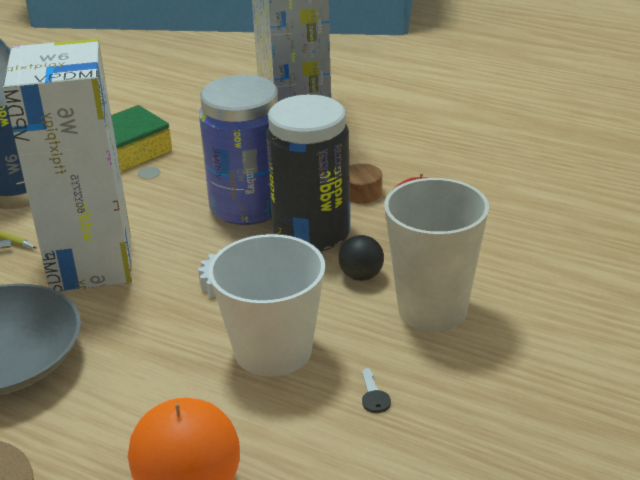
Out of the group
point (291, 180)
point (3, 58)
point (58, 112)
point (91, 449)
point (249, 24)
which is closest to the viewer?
point (91, 449)

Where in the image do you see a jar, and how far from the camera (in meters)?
[237, 147], 0.922 meters

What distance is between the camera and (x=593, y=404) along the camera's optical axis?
762 mm

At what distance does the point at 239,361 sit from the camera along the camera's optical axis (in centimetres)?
80.5

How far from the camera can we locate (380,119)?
3.750 ft

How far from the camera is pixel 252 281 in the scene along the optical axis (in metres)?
0.82

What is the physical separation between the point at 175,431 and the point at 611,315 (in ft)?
1.27

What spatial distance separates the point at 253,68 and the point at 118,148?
0.897ft

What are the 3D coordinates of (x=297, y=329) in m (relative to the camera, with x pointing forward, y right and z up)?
(0.771, -0.017, -0.067)

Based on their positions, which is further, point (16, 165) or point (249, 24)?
point (249, 24)

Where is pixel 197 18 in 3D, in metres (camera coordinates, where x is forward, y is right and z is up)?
(1.355, -0.162, 0.292)

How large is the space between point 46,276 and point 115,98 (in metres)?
0.38

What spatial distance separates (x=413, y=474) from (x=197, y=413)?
0.16m

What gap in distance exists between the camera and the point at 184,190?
3.384 feet

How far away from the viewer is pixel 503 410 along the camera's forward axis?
760mm

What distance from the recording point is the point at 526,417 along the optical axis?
0.75 metres

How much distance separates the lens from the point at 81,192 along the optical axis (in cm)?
84.7

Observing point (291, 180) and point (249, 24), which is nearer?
point (291, 180)
